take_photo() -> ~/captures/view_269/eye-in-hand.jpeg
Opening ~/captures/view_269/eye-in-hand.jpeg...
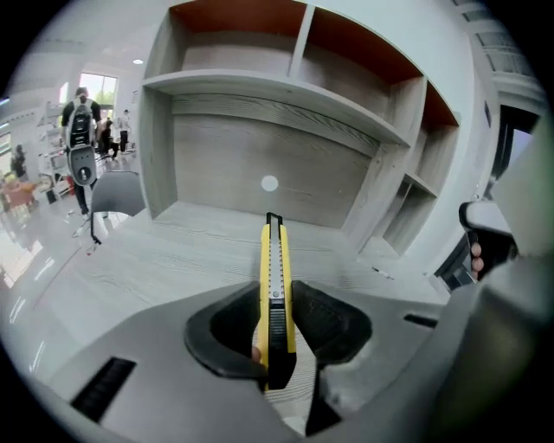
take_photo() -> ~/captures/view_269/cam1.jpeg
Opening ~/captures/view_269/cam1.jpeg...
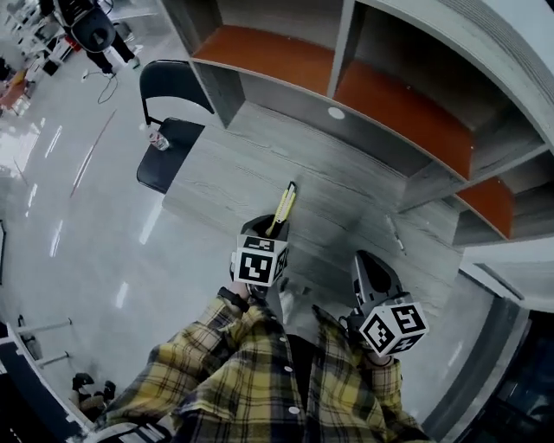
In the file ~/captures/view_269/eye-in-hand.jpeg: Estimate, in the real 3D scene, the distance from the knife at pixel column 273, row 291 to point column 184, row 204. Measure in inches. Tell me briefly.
About 17.2 inches.
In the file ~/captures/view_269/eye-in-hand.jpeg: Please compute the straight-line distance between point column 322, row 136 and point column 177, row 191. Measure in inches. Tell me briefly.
Roughly 19.1 inches.
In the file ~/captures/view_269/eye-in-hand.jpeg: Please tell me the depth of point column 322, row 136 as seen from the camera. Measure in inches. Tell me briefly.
Around 12.0 inches.
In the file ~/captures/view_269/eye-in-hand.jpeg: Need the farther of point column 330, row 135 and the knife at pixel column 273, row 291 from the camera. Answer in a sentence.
Point column 330, row 135 is deeper.
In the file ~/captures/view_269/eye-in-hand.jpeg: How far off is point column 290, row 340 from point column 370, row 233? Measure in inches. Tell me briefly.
Somewhere around 14.9 inches.
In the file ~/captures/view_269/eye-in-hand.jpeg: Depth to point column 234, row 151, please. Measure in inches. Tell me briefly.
Around 13.0 inches.
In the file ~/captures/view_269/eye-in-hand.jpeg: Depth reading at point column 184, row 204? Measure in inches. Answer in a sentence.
Its depth is about 15.2 inches.
